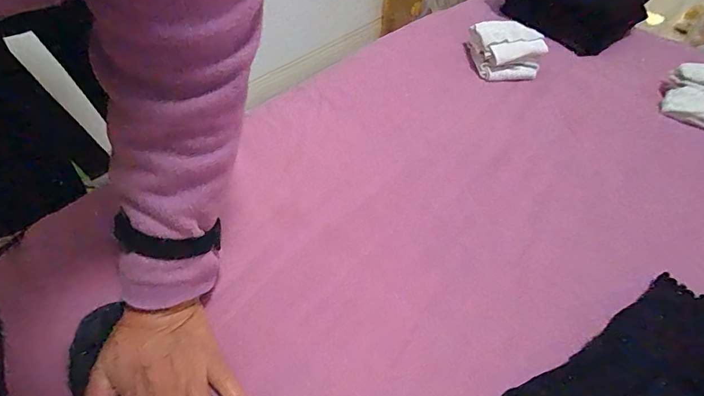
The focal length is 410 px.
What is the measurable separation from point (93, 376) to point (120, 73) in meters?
0.245

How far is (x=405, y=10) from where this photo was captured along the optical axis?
175.8 centimetres

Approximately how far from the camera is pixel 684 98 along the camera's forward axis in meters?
0.636

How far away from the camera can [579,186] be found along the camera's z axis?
0.524 meters

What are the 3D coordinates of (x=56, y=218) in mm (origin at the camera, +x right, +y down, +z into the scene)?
(-289, 20, 406)

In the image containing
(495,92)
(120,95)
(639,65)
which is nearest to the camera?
(120,95)

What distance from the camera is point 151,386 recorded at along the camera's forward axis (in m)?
0.334

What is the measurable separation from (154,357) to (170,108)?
212mm

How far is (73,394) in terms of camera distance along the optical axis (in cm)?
33.6

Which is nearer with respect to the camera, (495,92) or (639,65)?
(495,92)

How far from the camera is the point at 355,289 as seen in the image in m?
0.399

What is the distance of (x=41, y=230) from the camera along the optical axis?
39.8cm

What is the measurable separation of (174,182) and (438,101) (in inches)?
19.55

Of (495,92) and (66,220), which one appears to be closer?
(66,220)

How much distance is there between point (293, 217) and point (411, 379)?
19.9 cm

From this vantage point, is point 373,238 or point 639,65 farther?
point 639,65

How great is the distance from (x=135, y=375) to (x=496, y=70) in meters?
0.650

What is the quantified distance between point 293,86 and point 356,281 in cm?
34.5

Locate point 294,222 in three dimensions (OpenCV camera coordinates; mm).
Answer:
(-62, 26, 443)

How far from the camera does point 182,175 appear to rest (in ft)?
0.947

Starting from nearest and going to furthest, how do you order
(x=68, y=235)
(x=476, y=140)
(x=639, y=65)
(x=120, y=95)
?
(x=120, y=95)
(x=68, y=235)
(x=476, y=140)
(x=639, y=65)

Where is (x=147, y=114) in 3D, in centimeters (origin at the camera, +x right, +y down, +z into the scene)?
(-13.1, -5.3, 26.4)

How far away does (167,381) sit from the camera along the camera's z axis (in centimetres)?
33.7
